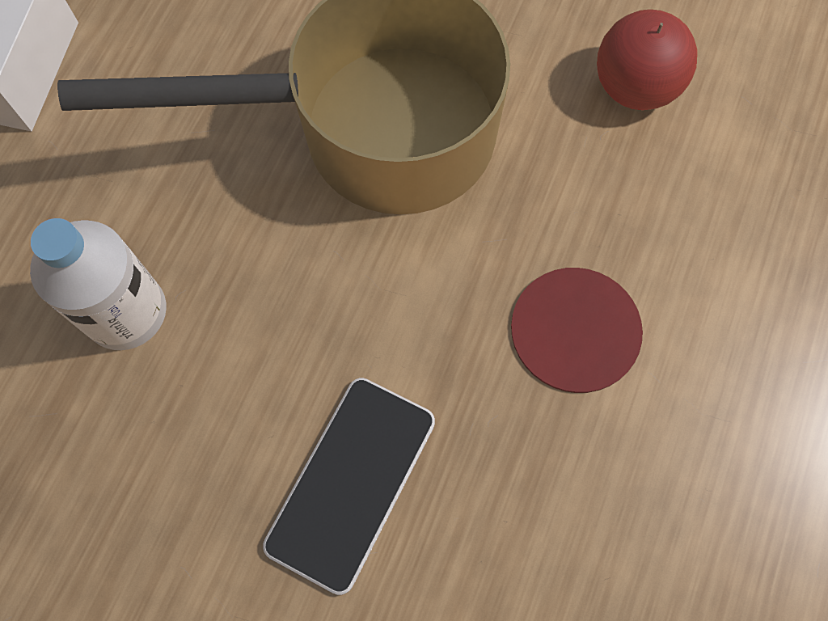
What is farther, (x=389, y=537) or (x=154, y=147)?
(x=154, y=147)

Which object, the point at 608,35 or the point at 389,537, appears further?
the point at 608,35

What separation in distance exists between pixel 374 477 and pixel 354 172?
23.3 centimetres

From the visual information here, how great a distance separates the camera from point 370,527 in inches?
24.75

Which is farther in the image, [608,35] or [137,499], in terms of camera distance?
[608,35]

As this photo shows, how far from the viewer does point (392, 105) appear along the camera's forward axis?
75.0cm

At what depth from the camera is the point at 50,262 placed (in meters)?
0.558

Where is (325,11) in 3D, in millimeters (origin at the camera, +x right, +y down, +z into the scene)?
(-71, -239, 685)

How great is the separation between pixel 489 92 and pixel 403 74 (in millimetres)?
80

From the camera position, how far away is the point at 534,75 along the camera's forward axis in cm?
76.4

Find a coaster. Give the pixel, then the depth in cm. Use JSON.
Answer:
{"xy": [576, 330], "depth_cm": 68.2}

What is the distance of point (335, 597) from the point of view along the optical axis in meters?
0.621

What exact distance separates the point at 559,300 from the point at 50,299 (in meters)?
0.380

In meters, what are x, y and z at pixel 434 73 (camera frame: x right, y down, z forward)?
(0.018, -0.210, 0.760)

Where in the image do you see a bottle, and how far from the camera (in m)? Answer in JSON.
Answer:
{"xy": [96, 282], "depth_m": 0.584}

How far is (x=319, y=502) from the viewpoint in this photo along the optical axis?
24.99 inches

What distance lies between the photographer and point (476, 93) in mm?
753

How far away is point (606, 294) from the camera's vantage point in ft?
2.268

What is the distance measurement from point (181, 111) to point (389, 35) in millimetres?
194
